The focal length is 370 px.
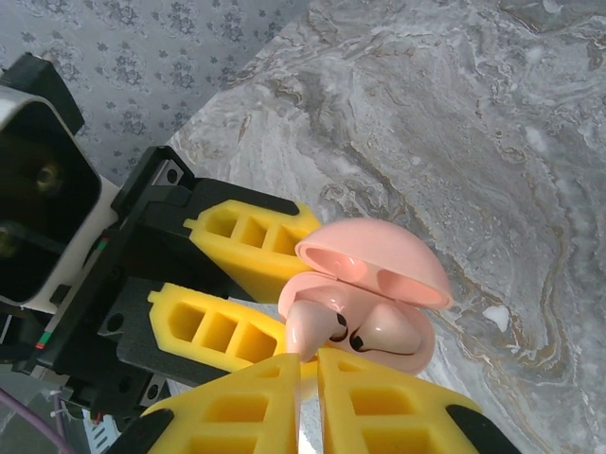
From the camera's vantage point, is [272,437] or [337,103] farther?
[337,103]

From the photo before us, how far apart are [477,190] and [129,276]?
0.332 meters

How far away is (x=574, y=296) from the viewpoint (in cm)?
29.3

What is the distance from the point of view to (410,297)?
4.11 inches

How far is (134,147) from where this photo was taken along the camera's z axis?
2.133ft

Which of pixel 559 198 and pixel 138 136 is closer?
pixel 559 198

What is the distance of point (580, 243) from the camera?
12.07 inches

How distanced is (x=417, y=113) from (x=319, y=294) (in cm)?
37.7

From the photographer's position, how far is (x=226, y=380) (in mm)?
74

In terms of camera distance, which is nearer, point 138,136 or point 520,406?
point 520,406

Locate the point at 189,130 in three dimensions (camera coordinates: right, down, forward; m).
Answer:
(-0.187, -0.157, 0.600)

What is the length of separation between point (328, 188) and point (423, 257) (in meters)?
0.346

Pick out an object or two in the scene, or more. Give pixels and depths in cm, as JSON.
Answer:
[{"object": "open lid", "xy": [374, 256], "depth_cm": 9.6}, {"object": "raised earbud", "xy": [308, 326], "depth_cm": 9.6}, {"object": "charging case", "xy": [428, 346], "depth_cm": 10.5}]

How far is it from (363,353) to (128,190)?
106 mm

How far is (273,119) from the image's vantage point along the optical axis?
0.527 m

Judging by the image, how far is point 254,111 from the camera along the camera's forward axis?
554 millimetres

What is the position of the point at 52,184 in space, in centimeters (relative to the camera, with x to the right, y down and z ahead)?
(-7.2, -1.2, 10.5)

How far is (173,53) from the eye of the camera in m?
0.594
